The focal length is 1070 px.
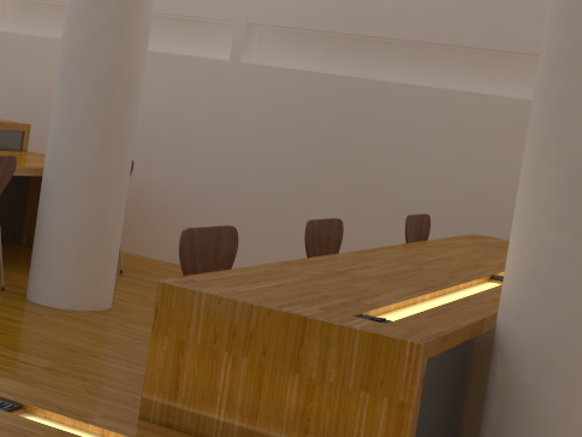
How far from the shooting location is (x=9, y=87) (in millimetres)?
7672

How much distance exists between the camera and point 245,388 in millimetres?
2783

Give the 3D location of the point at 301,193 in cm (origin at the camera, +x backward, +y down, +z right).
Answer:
(-671, -16, 6)

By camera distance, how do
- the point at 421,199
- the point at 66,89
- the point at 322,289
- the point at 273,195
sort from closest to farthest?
the point at 322,289, the point at 66,89, the point at 421,199, the point at 273,195

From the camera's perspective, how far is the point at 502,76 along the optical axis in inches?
251

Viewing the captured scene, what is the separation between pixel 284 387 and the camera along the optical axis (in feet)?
8.98

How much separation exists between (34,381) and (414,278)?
1438 mm

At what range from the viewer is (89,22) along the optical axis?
5.08m

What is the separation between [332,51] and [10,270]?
8.02 feet

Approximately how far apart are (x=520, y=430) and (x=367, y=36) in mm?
4020

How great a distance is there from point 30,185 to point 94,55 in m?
2.10

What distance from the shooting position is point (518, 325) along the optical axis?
2.94 m

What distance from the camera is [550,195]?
2.88 m

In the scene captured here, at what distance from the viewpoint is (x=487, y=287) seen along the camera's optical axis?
12.8 ft

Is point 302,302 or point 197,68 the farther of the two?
point 197,68

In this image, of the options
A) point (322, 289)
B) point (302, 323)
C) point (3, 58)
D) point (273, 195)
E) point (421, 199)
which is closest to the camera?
point (302, 323)

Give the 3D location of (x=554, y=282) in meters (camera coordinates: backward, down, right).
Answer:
(-2.86, 0.17, 0.70)

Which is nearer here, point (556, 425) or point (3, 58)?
point (556, 425)

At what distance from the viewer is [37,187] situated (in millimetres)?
6932

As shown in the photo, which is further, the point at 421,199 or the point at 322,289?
the point at 421,199

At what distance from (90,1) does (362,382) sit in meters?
3.04

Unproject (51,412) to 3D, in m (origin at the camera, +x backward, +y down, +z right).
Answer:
(-2.84, 0.51, -0.64)

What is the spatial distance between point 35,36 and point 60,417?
17.1 feet
